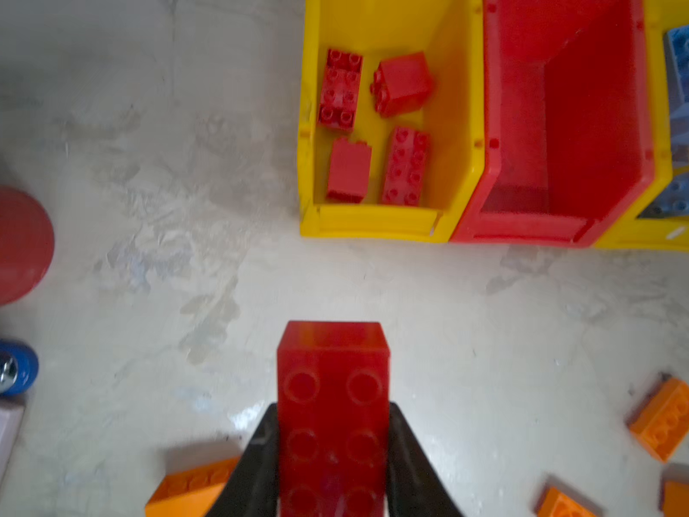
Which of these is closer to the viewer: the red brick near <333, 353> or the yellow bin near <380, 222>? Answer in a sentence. Comparing the red brick near <333, 353> with the yellow bin near <380, 222>, the nearer to the camera is the red brick.
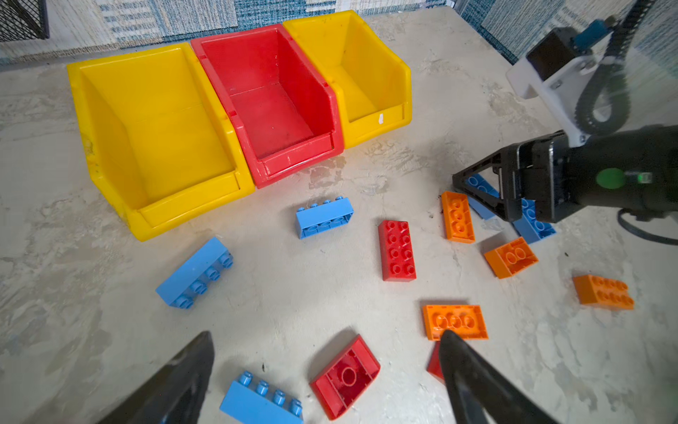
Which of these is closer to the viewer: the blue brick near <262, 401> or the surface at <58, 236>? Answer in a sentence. Comparing the blue brick near <262, 401> with the surface at <58, 236>, the nearer to the camera is the blue brick near <262, 401>.
